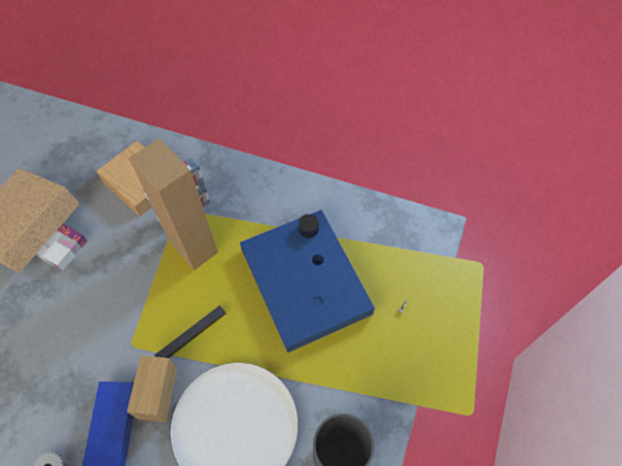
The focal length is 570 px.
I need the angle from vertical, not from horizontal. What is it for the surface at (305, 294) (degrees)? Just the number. 90
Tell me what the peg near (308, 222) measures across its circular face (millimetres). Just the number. 34
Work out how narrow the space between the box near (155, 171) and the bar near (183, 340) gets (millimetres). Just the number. 83
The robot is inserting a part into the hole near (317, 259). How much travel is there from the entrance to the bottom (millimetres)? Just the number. 24
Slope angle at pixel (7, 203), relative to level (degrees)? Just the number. 14
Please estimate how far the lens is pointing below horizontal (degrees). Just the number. 62
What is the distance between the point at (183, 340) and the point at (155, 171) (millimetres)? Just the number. 291
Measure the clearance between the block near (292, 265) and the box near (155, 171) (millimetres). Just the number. 40
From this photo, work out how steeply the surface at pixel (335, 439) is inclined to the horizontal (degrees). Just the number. 0
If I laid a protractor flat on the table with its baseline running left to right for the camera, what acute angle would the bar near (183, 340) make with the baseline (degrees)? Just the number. 41
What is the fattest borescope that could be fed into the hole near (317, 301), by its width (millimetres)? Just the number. 19
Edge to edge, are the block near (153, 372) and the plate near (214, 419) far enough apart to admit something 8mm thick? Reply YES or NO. YES
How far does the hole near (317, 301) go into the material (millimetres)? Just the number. 4
